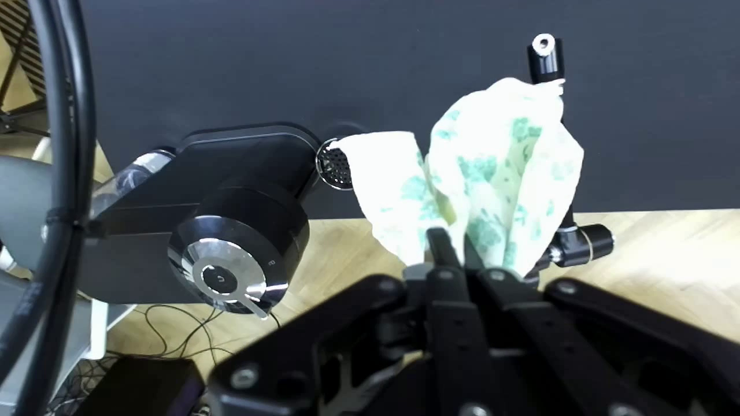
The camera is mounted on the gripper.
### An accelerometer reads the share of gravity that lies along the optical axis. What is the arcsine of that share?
58°

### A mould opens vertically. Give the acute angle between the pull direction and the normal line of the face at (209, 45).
0°

